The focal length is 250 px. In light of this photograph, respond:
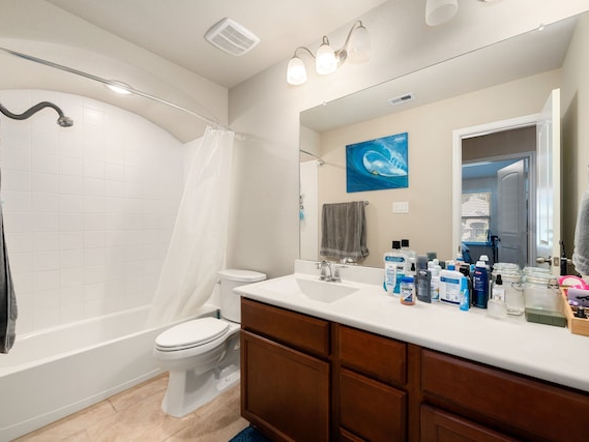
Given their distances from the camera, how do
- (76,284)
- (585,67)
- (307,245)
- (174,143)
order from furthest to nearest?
1. (174,143)
2. (76,284)
3. (307,245)
4. (585,67)

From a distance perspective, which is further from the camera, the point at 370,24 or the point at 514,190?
the point at 370,24

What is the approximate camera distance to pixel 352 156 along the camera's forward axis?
1.61 m

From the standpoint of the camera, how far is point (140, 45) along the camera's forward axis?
1.84 m

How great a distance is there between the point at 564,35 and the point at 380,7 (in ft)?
2.95

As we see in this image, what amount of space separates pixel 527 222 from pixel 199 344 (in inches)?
72.7

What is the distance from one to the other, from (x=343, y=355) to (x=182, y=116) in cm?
232

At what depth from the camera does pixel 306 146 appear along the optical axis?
1.84 meters

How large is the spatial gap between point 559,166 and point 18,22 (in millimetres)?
2701

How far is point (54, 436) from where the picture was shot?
4.74ft

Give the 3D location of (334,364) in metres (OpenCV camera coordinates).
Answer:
(0.17, 0.58, 1.02)

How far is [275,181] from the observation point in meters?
2.02

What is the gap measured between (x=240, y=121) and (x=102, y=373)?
2.14 m

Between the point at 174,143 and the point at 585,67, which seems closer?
the point at 585,67

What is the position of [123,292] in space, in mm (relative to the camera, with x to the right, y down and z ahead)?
(-1596, 670, 2436)

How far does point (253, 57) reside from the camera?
1.94 metres

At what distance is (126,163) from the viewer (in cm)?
246

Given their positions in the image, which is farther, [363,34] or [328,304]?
[363,34]

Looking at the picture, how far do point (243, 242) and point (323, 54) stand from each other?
61.0 inches

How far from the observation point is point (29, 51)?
1494 mm

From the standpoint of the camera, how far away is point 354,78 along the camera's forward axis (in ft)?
5.18

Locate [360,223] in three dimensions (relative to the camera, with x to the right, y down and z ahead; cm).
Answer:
(42, 1, 158)

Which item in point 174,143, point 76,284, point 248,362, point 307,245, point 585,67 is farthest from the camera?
point 174,143
